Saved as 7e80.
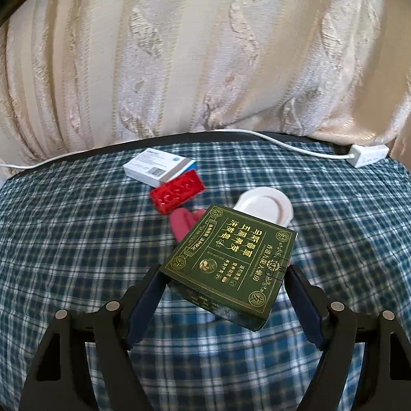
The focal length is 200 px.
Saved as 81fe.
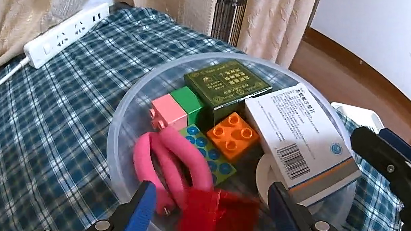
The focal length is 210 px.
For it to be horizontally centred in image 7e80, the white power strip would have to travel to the left.
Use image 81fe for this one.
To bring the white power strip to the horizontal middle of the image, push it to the right.
